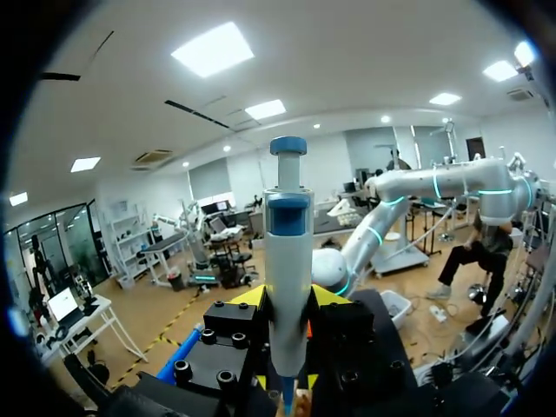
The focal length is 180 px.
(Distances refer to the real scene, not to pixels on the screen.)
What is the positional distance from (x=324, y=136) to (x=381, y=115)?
1.901m

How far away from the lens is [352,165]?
5.042 metres

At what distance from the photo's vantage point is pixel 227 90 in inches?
71.82

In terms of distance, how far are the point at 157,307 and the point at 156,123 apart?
2711 mm

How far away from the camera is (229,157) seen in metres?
5.450

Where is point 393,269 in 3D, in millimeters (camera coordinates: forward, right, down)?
(1930, 1313, 642)

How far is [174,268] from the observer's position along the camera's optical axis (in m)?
2.666

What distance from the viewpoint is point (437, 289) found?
1365mm

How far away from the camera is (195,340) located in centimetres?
32.3

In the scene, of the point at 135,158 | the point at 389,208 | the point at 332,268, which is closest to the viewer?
the point at 332,268

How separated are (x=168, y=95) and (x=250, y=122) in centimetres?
202.9

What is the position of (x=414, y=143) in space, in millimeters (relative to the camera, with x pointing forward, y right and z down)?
(4568, 4133, -2383)

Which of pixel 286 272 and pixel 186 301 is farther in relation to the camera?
pixel 186 301

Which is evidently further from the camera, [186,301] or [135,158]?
[135,158]

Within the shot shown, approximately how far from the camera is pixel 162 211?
452.2 centimetres

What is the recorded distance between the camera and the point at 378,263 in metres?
2.187

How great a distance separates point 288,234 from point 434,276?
241.0 centimetres

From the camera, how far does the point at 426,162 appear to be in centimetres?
457.5

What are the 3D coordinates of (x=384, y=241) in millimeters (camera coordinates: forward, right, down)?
(2880, 1696, 427)

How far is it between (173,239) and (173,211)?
2.462m

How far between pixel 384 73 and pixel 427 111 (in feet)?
7.857

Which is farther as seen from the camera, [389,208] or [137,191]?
[137,191]

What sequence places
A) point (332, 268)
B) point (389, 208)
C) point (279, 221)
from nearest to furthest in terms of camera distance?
1. point (279, 221)
2. point (332, 268)
3. point (389, 208)
